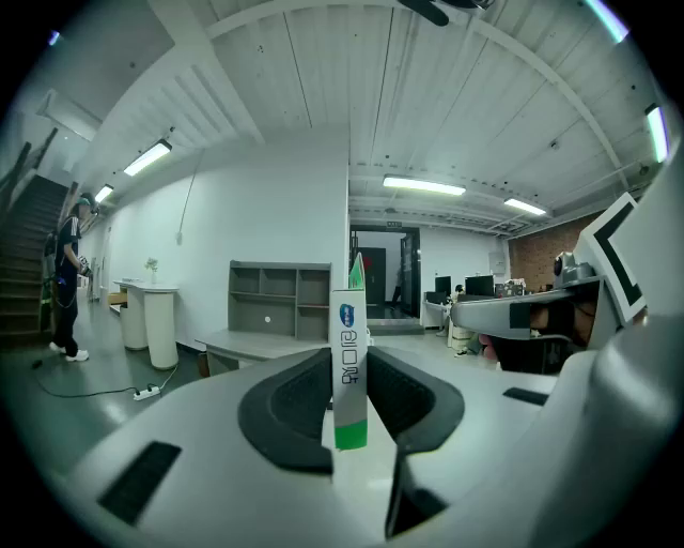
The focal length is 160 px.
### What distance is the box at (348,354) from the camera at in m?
0.10

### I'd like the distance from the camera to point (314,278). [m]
1.26

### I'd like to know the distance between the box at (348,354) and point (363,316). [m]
0.03

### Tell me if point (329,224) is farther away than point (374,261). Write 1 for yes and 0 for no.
0

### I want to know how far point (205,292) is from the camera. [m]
1.26

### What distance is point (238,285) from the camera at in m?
1.25

